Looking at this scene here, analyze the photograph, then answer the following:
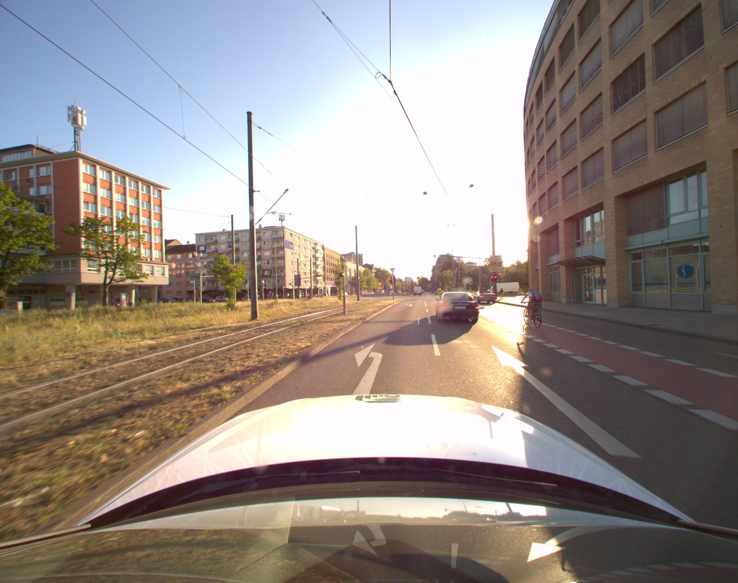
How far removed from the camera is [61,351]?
7.87 meters

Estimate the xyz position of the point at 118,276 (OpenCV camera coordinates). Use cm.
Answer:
(-4123, -219, 4457)

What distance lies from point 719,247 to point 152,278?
6705cm

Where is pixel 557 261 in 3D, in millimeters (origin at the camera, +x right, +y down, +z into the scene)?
(16711, -2563, 25251)

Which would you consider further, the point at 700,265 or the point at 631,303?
the point at 631,303

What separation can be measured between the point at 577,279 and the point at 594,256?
9.16ft

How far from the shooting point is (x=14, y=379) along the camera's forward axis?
16.6 ft

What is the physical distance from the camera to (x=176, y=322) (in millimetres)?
12257

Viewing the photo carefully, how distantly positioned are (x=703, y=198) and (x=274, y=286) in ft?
263

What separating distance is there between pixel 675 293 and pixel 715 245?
321cm

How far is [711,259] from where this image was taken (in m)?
12.2

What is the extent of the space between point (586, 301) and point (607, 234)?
576 centimetres

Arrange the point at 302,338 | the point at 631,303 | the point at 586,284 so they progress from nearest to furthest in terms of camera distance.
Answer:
the point at 302,338, the point at 631,303, the point at 586,284

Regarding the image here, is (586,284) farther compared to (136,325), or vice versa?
(586,284)

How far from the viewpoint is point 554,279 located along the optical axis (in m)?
26.6

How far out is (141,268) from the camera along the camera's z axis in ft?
158

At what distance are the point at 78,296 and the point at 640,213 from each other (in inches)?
2785

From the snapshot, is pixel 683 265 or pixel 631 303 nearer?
pixel 683 265

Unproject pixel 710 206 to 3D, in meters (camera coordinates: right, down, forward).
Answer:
(14.84, -3.62, 12.20)

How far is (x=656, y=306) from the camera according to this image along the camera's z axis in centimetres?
1537

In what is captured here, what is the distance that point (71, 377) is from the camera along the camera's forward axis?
5174 millimetres

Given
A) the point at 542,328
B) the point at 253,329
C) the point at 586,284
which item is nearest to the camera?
the point at 542,328

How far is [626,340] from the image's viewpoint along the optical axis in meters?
8.16
